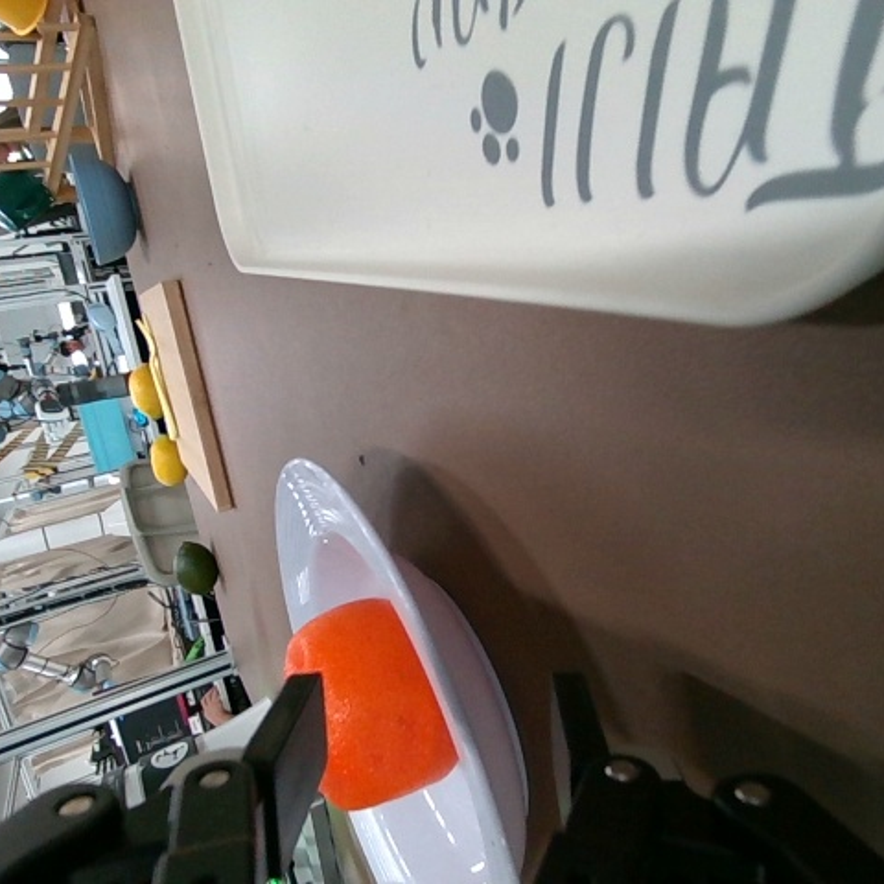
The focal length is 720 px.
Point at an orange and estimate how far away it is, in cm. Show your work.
Position in the image: (391, 746)
Edges: (330, 612), (398, 797)
Apparent size = sqrt((398 - 330)^2 + (797 - 612)^2) = 197 px
True size: about 6.6 cm
Depth = focal length * true size / apparent size = 720 * 6.6 / 197 = 24.1 cm
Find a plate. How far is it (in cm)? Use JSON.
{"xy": [455, 829], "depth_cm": 28.1}
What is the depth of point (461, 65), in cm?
16.5
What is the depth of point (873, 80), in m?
0.09
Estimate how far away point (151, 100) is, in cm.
58.8
